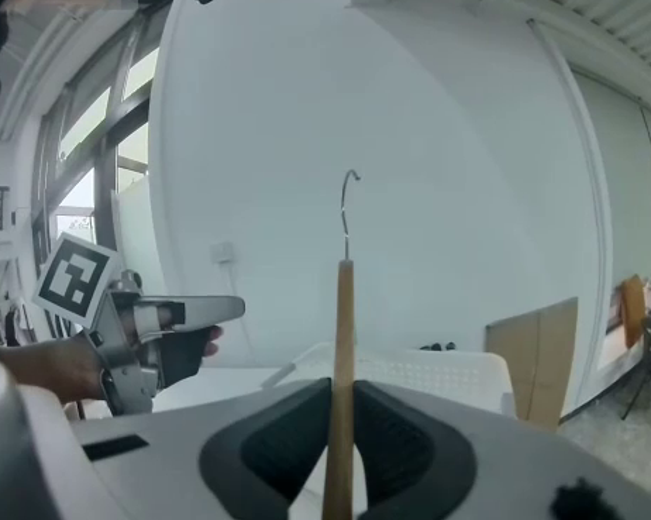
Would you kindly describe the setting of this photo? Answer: It is an indoor room with plain white walls and tall windows on the left.
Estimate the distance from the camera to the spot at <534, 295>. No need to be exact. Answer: 28 inches
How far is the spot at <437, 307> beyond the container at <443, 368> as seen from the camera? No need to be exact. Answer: 19 inches
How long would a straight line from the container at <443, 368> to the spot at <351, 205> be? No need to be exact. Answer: 25 inches
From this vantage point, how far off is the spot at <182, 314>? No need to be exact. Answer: 7 inches
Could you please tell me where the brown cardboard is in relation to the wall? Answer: Leaning against the white wall
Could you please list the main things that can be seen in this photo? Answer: There is a wooden hanger with a metal hook, a white perforated basket or chair-like object, brown cardboard, windows, and a hand holding a gripper with a black-and-white square marker.
